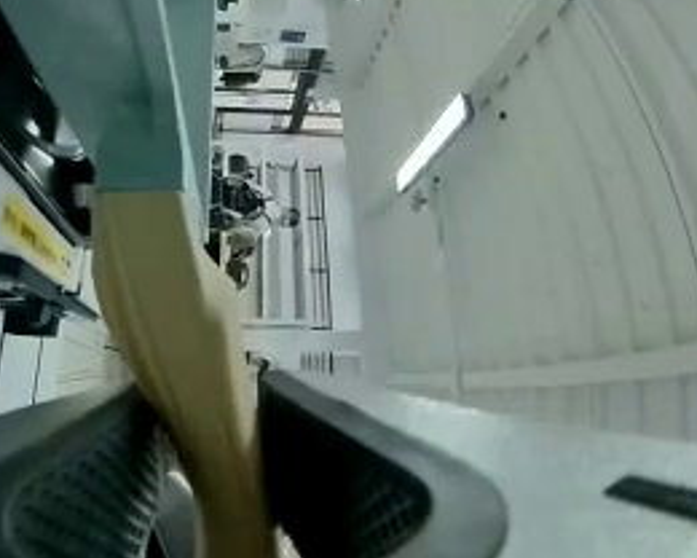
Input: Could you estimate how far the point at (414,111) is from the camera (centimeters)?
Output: Estimated at 378.4 centimeters.
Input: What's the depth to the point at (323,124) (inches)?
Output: 181.3 inches from the camera.
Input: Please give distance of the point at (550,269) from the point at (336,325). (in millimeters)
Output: Estimated: 2407 millimeters.
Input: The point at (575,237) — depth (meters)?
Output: 2.268 meters.
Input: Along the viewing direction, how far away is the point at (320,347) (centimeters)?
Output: Depth: 431.1 centimeters.
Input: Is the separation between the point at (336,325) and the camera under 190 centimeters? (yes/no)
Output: No
